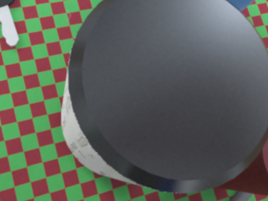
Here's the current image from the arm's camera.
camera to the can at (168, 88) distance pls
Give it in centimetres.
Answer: 10.4 centimetres
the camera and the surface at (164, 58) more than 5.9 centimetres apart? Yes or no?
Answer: yes
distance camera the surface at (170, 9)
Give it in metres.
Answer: 0.110 metres
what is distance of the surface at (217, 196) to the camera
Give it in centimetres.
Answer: 21.7 centimetres
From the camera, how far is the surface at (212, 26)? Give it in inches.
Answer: 4.4 inches
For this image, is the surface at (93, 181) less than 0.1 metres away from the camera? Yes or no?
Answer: no
